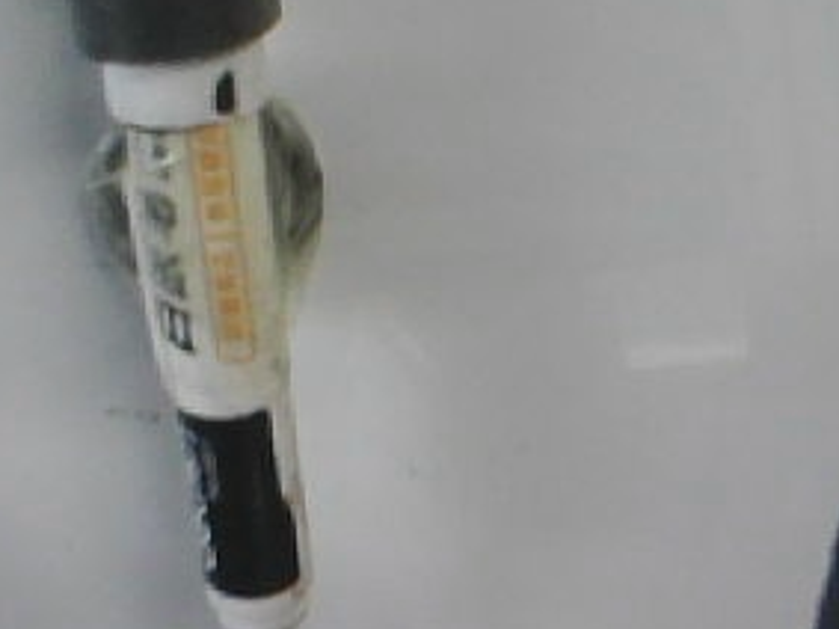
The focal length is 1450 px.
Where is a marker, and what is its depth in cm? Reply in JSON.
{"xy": [194, 244], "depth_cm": 17.0}
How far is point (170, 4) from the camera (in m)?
0.15
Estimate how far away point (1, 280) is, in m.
0.20
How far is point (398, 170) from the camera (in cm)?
20.2
